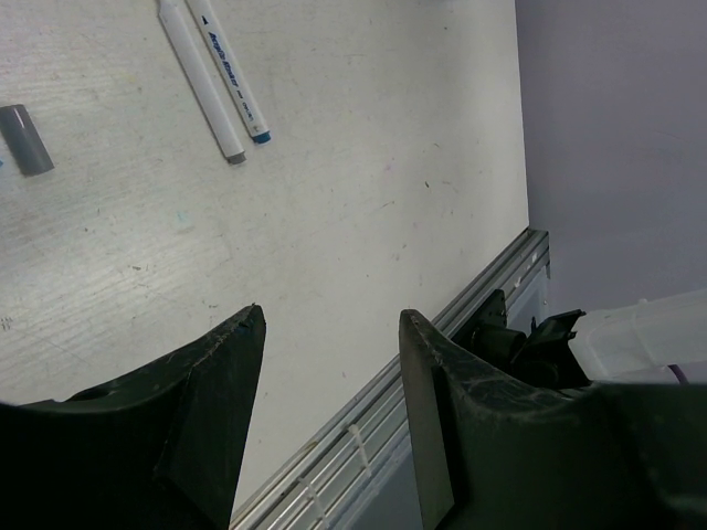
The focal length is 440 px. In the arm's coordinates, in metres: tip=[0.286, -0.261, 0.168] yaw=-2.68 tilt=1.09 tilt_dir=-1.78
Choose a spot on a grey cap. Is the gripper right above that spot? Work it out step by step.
Grey cap: at (18, 129)
Going straight down, the gripper lands at: (135, 278)
Error right in the image ≈ -0.052 m
Error up in the image ≈ 0.075 m
Image right, in the arm's axes = (cos(yaw), sin(yaw)) = (cos(-2.68), sin(-2.68)) = (-0.895, -0.445)
Image up, in the arm's axes = (-sin(yaw), cos(yaw)) = (0.445, -0.895)
Move = error right * image right + error up * image up = -0.052 * (-0.895, -0.445) + 0.075 * (0.445, -0.895) = (0.080, -0.044) m
Target = tip + move = (0.286, -0.261) + (0.080, -0.044) = (0.366, -0.305) m
Length of the move = sqrt(0.080^2 + (-0.044)^2) = 0.091 m
Lined up (within 0.02 m)? 0.091 >= 0.02, so no
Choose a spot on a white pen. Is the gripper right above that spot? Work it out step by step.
White pen: at (182, 41)
Going straight down, the gripper lands at: (135, 278)
Error right in the image ≈ 0.028 m
Error up in the image ≈ 0.135 m
Image right, in the arm's axes = (cos(yaw), sin(yaw)) = (cos(-2.68), sin(-2.68)) = (-0.895, -0.445)
Image up, in the arm's axes = (-sin(yaw), cos(yaw)) = (0.445, -0.895)
Move = error right * image right + error up * image up = 0.028 * (-0.895, -0.445) + 0.135 * (0.445, -0.895) = (0.035, -0.133) m
Target = tip + move = (0.286, -0.261) + (0.035, -0.133) = (0.321, -0.394) m
Length of the move = sqrt(0.035^2 + (-0.133)^2) = 0.138 m
Lined up (within 0.02 m)? 0.138 >= 0.02, so no
